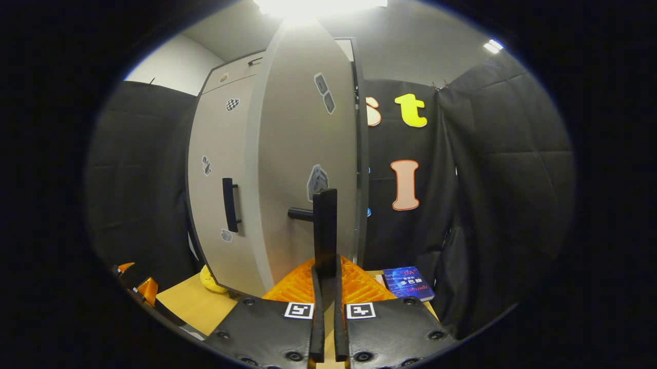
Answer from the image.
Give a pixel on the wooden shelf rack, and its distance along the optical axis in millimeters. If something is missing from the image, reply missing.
missing

What depth does the camera see pixel (367, 67) at? Tell me briefly.
Pixel (367, 67) sits about 859 millimetres away.

